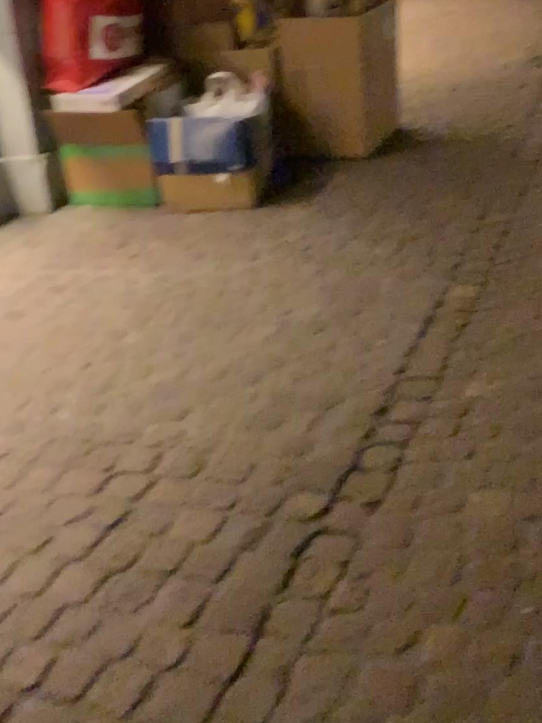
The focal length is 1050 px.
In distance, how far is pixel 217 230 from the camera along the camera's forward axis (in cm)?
405

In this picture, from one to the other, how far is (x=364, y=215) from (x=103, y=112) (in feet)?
3.78

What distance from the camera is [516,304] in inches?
121

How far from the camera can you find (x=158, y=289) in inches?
139

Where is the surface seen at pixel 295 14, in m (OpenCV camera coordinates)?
(0.11, -1.57, 4.67)

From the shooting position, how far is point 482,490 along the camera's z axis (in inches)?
88.2

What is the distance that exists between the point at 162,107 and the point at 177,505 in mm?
2399

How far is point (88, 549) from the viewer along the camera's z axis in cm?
225

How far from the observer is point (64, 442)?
105 inches

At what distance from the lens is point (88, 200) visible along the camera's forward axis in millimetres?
4405

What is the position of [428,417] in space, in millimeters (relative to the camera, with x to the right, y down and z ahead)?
(385, 136, 2569)

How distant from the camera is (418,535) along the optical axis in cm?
215

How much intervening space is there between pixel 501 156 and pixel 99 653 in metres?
3.18

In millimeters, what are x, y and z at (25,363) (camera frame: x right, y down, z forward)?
(-725, 4, 3113)

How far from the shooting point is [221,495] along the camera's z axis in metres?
2.39

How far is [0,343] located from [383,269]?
1262mm

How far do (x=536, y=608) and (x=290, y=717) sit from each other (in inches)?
18.7
